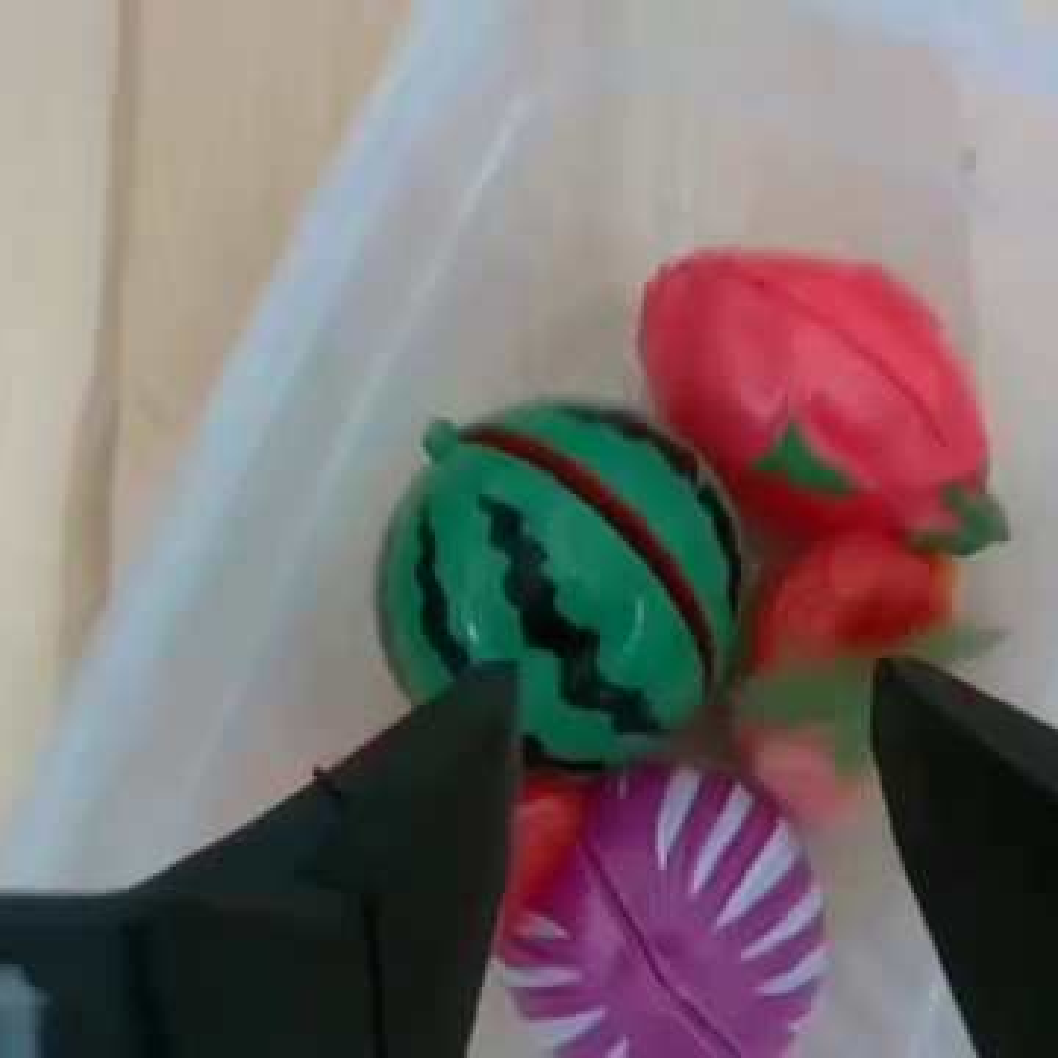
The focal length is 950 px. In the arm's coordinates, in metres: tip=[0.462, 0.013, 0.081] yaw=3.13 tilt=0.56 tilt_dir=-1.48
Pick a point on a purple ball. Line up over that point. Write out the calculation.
Purple ball: pixel (674, 894)
Where the gripper would land: (687, 702)
Error right in the picture ~ -0.003 m
Error up in the picture ~ -0.029 m
Picture right, in the arm's axes = (cos(yaw), sin(yaw)) = (cos(3.13), sin(3.13)) = (-1.000, 0.012)
Picture up, in the arm's axes = (-sin(yaw), cos(yaw)) = (-0.012, -1.000)
Move = error right * picture right + error up * picture up = -0.003 * (-1.000, 0.012) + (-0.029) * (-0.012, -1.000) = (0.003, 0.029) m
Target = tip + move = (0.462, 0.013) + (0.003, 0.029) = (0.465, 0.042) m
Distance to move = sqrt(0.003**2 + 0.029**2) = 0.029 m
Lined up already (within 0.02 m)? 0.029 >= 0.02, so no
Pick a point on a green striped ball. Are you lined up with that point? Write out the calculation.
Green striped ball: pixel (556, 574)
Where the gripper would land: (687, 702)
Error right in the picture ~ -0.019 m
Error up in the picture ~ 0.018 m
Picture right, in the arm's axes = (cos(yaw), sin(yaw)) = (cos(3.13), sin(3.13)) = (-1.000, 0.012)
Picture up, in the arm's axes = (-sin(yaw), cos(yaw)) = (-0.012, -1.000)
Move = error right * picture right + error up * picture up = -0.019 * (-1.000, 0.012) + 0.018 * (-0.012, -1.000) = (0.019, -0.018) m
Target = tip + move = (0.462, 0.013) + (0.019, -0.018) = (0.481, -0.005) m
Distance to move = sqrt(0.019**2 + (-0.018)**2) = 0.026 m
Lined up (within 0.02 m)? 0.026 >= 0.02, so no
